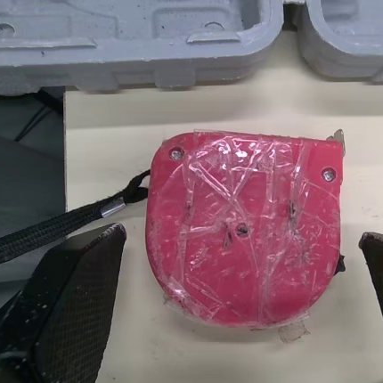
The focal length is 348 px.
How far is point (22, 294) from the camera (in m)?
0.062
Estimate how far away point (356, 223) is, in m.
0.115
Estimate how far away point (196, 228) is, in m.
0.092
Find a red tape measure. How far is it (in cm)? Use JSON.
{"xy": [245, 250], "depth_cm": 9.2}
